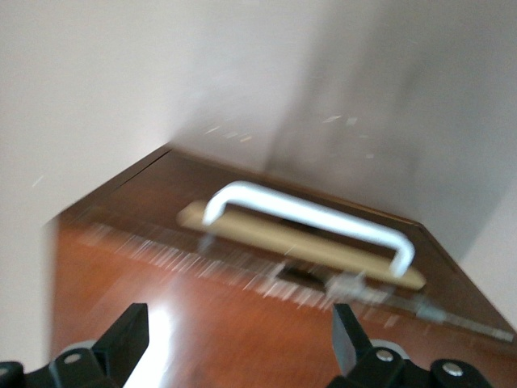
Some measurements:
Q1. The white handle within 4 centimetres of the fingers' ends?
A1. nope

